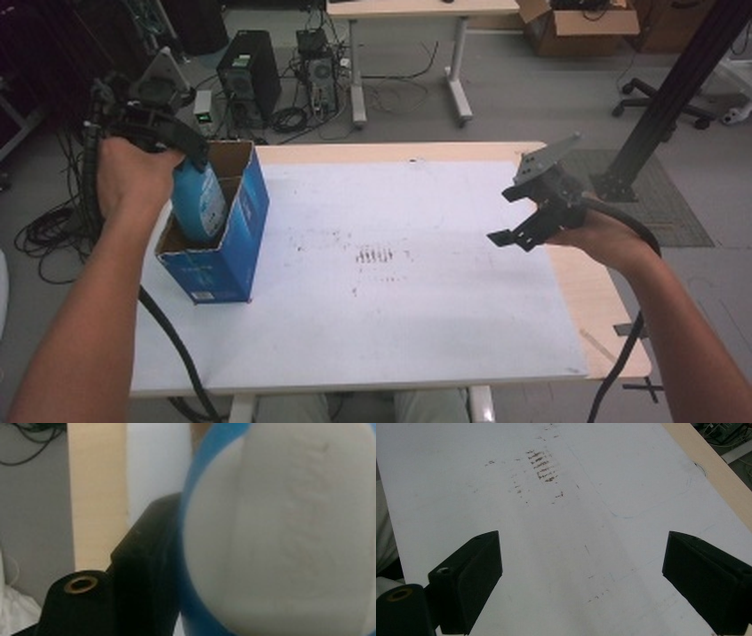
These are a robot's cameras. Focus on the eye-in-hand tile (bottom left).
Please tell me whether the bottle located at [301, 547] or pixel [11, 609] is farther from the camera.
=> Pixel [11, 609] is further away.
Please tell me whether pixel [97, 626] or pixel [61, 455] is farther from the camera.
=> Pixel [61, 455] is further away.
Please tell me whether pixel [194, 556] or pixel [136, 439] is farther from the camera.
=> Pixel [136, 439] is further away.
